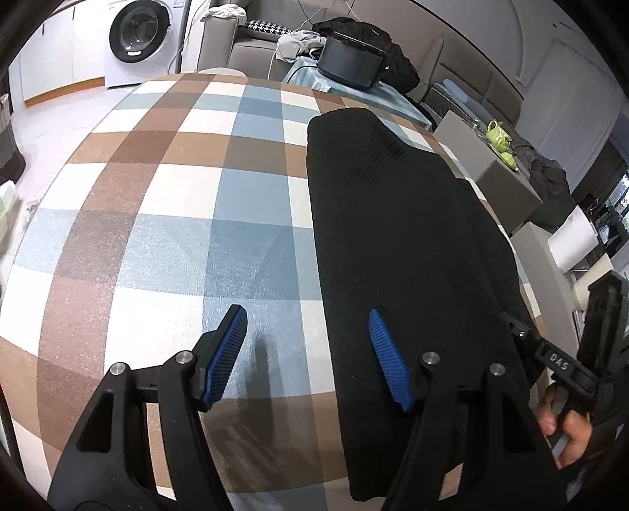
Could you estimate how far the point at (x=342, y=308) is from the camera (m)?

~0.172 meters

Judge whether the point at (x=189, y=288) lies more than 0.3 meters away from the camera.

no

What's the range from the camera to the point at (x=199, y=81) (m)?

~0.352 meters

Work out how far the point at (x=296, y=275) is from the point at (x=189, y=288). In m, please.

~0.083 meters

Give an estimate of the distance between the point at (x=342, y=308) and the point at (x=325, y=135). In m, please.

~0.231 meters

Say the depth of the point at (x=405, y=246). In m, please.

~0.223 meters

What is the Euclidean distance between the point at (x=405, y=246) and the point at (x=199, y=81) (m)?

~0.458 meters

